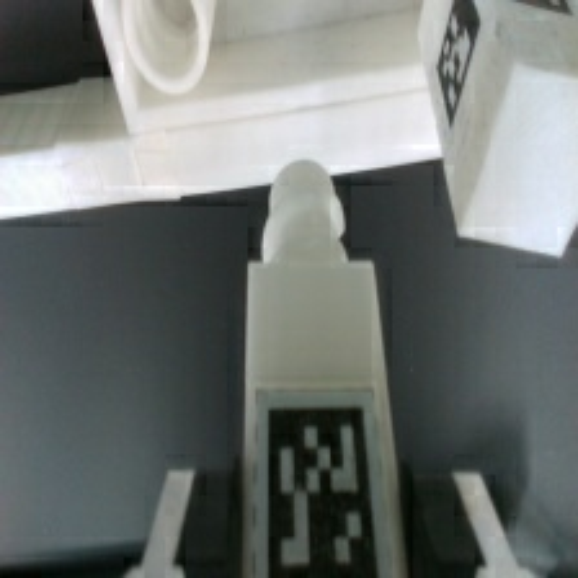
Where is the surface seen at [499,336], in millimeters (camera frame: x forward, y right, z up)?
(278, 140, -20)

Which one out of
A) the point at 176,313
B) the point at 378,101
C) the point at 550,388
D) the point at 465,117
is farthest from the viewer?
the point at 550,388

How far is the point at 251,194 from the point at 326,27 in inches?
2.72

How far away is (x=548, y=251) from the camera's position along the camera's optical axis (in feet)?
0.378

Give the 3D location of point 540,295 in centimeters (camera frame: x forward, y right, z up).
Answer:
(26.0, 15.7, -0.4)

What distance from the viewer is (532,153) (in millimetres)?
102

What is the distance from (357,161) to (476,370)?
165mm

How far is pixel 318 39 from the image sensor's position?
0.595ft

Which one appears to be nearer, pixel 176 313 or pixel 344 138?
pixel 344 138

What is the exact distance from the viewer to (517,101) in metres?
0.097

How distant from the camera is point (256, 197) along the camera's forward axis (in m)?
0.229

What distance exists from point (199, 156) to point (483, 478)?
0.991 ft

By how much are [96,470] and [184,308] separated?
164 mm

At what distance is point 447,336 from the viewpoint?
0.279 m

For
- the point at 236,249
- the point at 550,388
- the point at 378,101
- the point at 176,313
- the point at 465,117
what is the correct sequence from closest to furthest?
the point at 465,117 < the point at 378,101 < the point at 236,249 < the point at 176,313 < the point at 550,388

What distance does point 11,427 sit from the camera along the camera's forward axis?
0.338m

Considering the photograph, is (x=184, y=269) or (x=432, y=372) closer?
(x=184, y=269)

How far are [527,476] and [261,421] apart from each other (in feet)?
1.178

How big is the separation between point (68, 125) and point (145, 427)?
17.9 cm

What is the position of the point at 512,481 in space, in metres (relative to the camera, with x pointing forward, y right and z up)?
(0.360, 0.193, -0.098)

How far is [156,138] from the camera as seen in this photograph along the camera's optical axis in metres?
0.181

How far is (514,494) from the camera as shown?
0.370m
